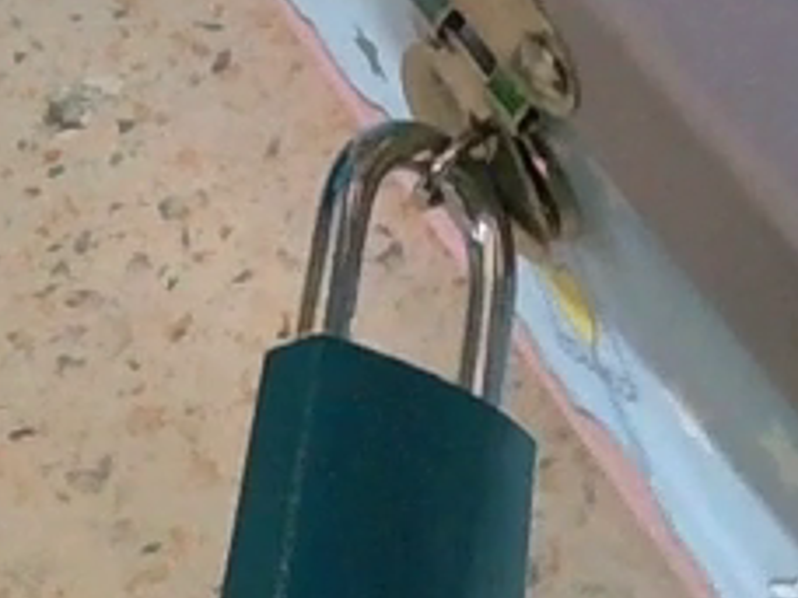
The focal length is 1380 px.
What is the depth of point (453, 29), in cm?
10.6
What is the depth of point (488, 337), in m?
0.11
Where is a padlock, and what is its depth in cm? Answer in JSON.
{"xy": [372, 585], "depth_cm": 9.1}
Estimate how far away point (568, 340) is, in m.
0.13
